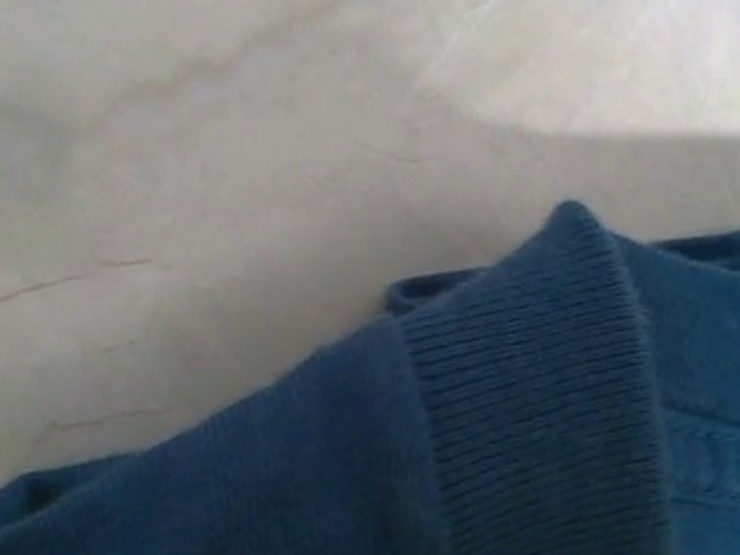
Q1. How far off is the point at (x=111, y=228) from whoever took this picture?
[A] 0.089 m [B] 0.056 m
A1. A

Q2. Tell me the distance between the camera and the point at (x=192, y=341).
[A] 0.437 m [B] 0.156 m [C] 0.261 m [D] 0.094 m
A2. D

Q3. How far off is the point at (x=111, y=228) from the point at (x=192, y=341)? [meters]
A3. 0.015 m

Q4. Which is farther from the spot the photo was taken from, the point at (x=474, y=109) or the point at (x=459, y=303)?
[A] the point at (x=459, y=303) [B] the point at (x=474, y=109)
A4. B

Q5. Say the depth of the point at (x=278, y=210).
[A] 0.193 m [B] 0.097 m
A5. B

Q6. what is distance of the point at (x=411, y=377) to the camera
[A] 0.030 m [B] 0.049 m [C] 0.081 m [D] 0.134 m
A6. C

Q7. Let me know the depth of the point at (x=84, y=305).
[A] 0.020 m [B] 0.088 m [C] 0.042 m [D] 0.009 m
A7. B

Q8. If you stretched a string from the point at (x=474, y=109) straight to the point at (x=84, y=305), how long would it be?
[A] 0.050 m [B] 0.156 m [C] 0.089 m
A8. A

